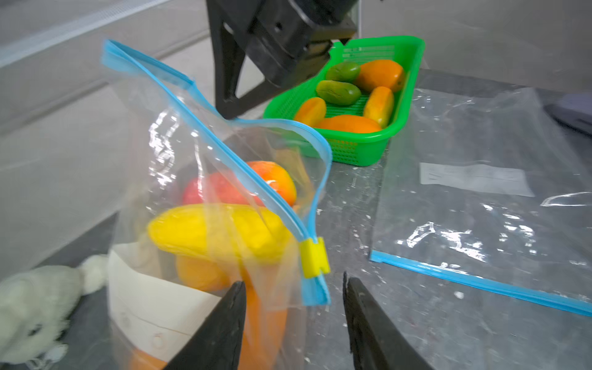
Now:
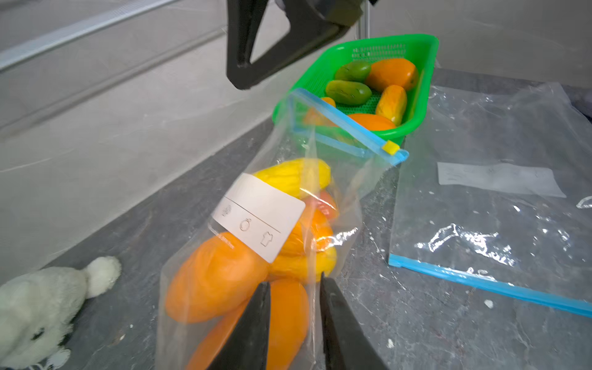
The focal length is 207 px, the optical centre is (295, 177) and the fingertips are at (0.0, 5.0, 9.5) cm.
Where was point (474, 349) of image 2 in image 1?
[443, 336]
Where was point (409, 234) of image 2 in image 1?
[391, 231]
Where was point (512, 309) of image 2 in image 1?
[479, 299]
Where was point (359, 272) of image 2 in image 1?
[344, 267]
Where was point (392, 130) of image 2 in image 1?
[376, 133]
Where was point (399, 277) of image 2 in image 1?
[380, 271]
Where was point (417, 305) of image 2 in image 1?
[395, 297]
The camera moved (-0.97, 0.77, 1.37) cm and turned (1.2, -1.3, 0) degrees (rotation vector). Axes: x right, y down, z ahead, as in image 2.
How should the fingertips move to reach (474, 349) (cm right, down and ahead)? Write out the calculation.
In image 1: (443, 336)
Lens distortion: small
Without the rotation = (443, 336) rotated by (-1.2, 1.3, 0) degrees = (453, 346)
Disparity in x = 453 - 474 = -21 px
Pixels from centre = 453 - 295 = 158 px
Depth = (focal length × move right - pixels from centre × move ahead) / disparity = (207 × (-0.97) - 158 × 1.37) / (-21) = (-200.79 - 216.46) / (-21) = -417.25 / (-21) = 19.9 cm
Right of the camera ≈ 17.1 cm
Down from the camera ≈ 15.6 cm
From the fingertips = (right, down, depth) - fingertips = (17.1, 15.6, 19.9) - (0.0, 5.0, 9.5) = (17.1, 10.6, 10.4) cm
Between the fingers? no
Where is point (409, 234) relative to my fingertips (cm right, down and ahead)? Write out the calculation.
In image 1: (391, 231)
Lens distortion: small
Without the rotation = (391, 231) rotated by (-1.2, 1.3, 0) degrees = (397, 236)
Disparity in x = 397 - 409 = -12 px
Pixels from centre = 397 - 295 = 102 px
Depth = (focal length × move right - pixels from centre × move ahead) / disparity = (207 × (-0.97) - 102 × 1.37) / (-12) = (-200.79 - 139.74) / (-12) = -340.53 / (-12) = 28.4 cm
Right of the camera ≈ 15.7 cm
Down from the camera ≈ 7.4 cm
From the fingertips = (right, down, depth) - fingertips = (15.7, 7.4, 28.4) - (0.0, 5.0, 9.5) = (15.7, 2.4, 18.9) cm
Between the fingers? no
